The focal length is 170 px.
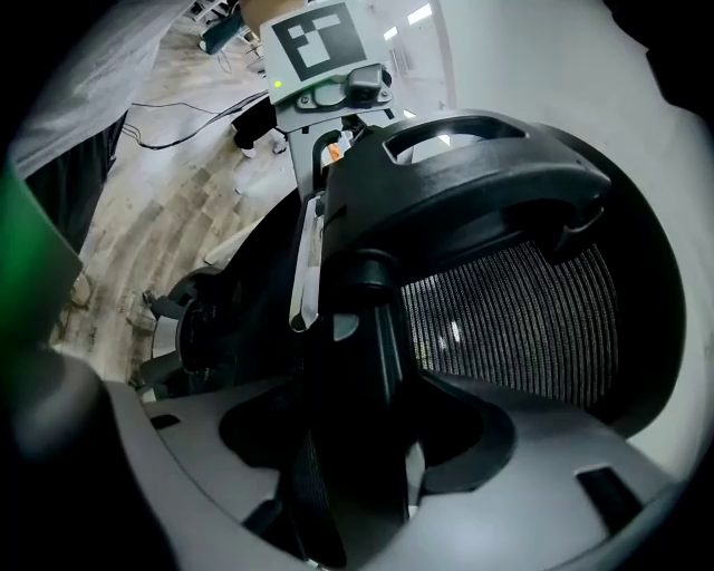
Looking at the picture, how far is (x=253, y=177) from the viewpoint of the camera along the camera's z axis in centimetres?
174.2

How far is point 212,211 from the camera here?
3.869 feet

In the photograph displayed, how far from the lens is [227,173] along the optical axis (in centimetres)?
133.6

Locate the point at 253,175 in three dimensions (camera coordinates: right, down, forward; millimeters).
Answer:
(-1341, -1400, 1743)

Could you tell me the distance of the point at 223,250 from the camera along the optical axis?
40.61 inches

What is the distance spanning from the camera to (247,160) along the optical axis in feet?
5.332

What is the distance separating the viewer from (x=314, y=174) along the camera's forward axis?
0.144 metres

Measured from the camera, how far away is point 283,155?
2498 millimetres

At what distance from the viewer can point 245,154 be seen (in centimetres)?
157.3

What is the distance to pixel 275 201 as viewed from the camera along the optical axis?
2.135 m
